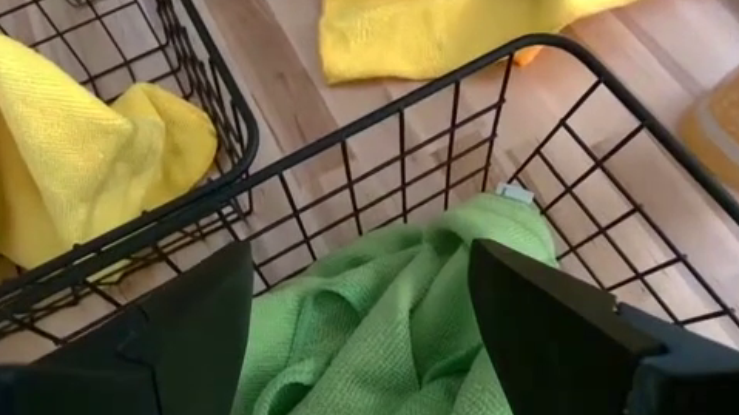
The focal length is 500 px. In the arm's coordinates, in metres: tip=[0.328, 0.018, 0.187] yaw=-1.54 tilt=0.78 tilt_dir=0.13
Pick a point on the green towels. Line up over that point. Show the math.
Green towels: at (389, 329)
Where the gripper would land: (371, 325)
Gap right in the image ≈ 0.007 m
Gap up in the image ≈ -0.001 m
Image right, in the arm's axes = (cos(yaw), sin(yaw)) = (cos(-1.54), sin(-1.54)) = (0.031, -1.000)
Image up, in the arm's axes = (-sin(yaw), cos(yaw)) = (1.000, 0.031)
Move = gap right · image right + gap up · image up = 0.007 · (0.031, -1.000) + (-0.001) · (1.000, 0.031) = (-0.001, -0.007) m
Goal = tip + move = (0.328, 0.018) + (-0.001, -0.007) = (0.327, 0.011) m
Length of the move = √((-0.001)² + (-0.007)²) = 0.007 m
Lined up before moving (within 0.02 m)? 0.007 < 0.02, so yes
